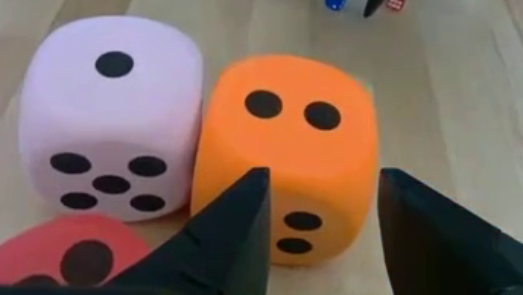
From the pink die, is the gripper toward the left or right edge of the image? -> Right.
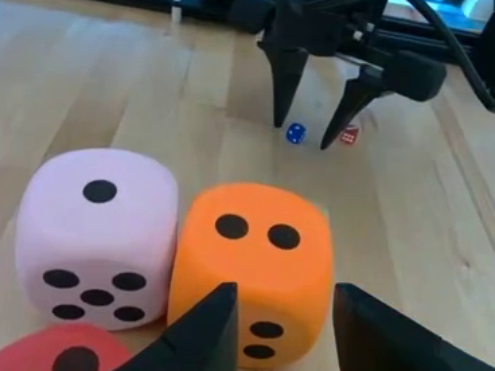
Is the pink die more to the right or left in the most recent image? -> Left.
